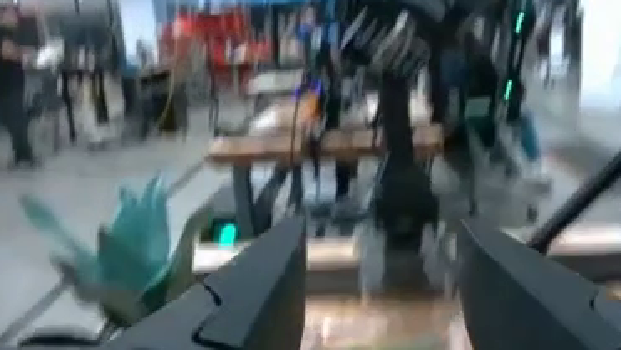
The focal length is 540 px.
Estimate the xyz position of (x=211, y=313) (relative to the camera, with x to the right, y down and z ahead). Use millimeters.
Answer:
(-12, 17, 68)

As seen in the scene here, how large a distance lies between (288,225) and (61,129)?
5.382 meters

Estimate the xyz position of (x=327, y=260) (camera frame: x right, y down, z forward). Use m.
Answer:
(0.027, 0.130, 0.841)

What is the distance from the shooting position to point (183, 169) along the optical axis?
4.554 metres

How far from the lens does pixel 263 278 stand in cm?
7.8

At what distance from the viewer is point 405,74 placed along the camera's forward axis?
1.270 feet

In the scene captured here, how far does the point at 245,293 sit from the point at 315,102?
209.1 centimetres

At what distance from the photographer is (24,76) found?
15.749 feet

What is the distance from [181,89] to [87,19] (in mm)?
982

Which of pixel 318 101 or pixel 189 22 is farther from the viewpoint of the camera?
pixel 189 22

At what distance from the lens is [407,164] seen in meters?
0.703

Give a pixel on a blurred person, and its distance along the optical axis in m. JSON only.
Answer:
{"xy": [12, 79], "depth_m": 4.646}

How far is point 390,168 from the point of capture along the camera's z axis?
27.79 inches

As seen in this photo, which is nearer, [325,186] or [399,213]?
[399,213]

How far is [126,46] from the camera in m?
4.862

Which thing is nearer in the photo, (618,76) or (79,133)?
(618,76)

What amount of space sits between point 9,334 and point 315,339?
2339 mm

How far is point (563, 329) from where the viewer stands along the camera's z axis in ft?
0.213
